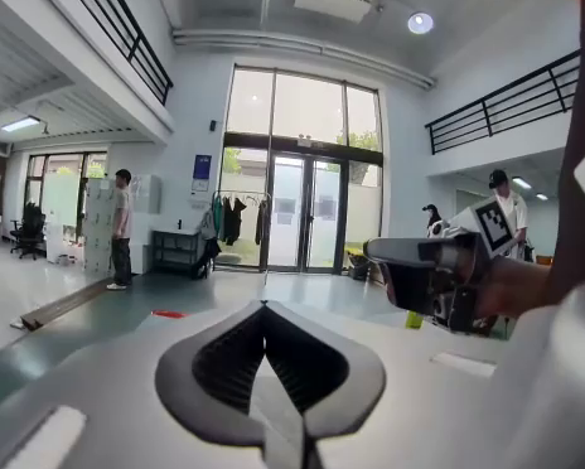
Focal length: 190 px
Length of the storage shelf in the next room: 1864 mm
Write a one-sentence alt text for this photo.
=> A black gripper points into a bright, high-ceilinged room with tall glass doors and a few people standing around.
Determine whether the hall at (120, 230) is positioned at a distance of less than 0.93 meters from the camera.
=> No.
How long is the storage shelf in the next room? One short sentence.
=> The storage shelf in the next room is 1864 mm long.
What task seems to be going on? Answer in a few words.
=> Operating or testing robotic grippers
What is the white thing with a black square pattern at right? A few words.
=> A fiducial marker tag
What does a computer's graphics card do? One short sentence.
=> A graphics card processes and renders the images shown on a screen.
